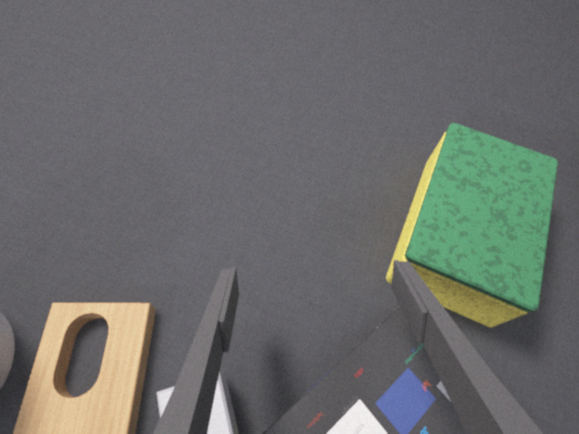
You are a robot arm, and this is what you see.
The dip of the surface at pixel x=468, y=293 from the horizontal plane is 88°.
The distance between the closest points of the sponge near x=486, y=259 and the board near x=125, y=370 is 13.0cm.
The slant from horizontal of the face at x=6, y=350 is 82°.
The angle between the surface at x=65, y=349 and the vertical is 1°.
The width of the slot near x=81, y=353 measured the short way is 2.1cm.
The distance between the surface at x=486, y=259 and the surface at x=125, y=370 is 18.1cm.
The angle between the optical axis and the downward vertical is 28°.
